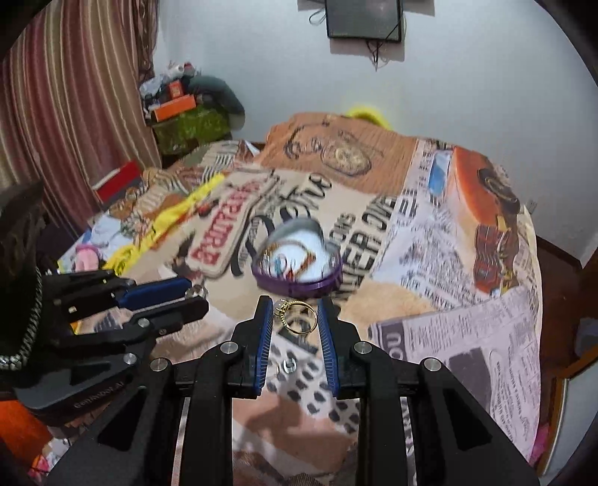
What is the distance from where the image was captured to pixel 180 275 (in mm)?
282

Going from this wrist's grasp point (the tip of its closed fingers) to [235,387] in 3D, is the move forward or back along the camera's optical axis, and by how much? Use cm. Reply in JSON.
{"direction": "back", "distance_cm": 6.5}

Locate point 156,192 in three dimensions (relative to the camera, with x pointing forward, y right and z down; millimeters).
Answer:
(773, -525, -213)

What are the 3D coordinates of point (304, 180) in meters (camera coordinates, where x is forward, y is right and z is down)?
(0.443, 0.025, -0.133)

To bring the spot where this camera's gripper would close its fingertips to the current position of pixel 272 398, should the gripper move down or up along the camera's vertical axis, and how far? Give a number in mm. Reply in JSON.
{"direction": "down", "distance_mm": 85}

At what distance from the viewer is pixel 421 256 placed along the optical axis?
256 millimetres

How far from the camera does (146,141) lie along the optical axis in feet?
4.538

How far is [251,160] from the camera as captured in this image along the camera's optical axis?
1.732 feet

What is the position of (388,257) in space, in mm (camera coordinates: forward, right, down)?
(279, 125, 12)

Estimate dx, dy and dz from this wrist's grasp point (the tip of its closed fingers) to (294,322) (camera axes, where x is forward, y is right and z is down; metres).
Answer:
(0.080, 0.002, 0.034)

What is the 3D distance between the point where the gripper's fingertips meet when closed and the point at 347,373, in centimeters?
6.3

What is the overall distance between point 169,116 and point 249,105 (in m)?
0.574

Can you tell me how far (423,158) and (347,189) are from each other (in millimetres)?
339

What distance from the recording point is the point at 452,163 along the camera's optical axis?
495mm

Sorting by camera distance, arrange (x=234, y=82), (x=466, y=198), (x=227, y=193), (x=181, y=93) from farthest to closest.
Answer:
(x=234, y=82) → (x=181, y=93) → (x=466, y=198) → (x=227, y=193)

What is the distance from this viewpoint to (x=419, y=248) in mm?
271

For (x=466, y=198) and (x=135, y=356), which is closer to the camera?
(x=135, y=356)

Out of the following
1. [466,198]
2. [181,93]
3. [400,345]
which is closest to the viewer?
[400,345]

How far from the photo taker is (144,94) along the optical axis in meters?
1.191

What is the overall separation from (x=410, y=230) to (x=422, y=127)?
1098 millimetres

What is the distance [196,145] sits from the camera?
1.109m

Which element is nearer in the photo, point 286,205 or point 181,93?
point 286,205

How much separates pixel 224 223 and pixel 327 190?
0.192 meters

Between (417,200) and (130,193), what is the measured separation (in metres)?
1.011

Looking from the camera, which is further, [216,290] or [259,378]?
[216,290]

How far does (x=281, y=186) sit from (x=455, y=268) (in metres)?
0.336

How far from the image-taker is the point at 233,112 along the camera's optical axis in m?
1.463
